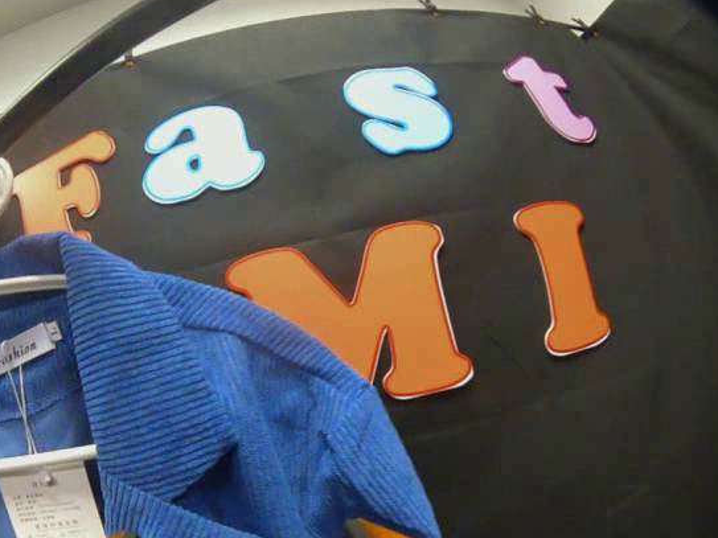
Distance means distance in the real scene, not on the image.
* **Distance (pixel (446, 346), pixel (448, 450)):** 0.201m
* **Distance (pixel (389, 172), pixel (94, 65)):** 0.683m
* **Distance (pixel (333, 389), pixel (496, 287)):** 0.573m
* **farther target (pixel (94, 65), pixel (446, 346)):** pixel (446, 346)
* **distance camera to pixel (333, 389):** 0.227m
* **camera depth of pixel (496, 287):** 0.735m
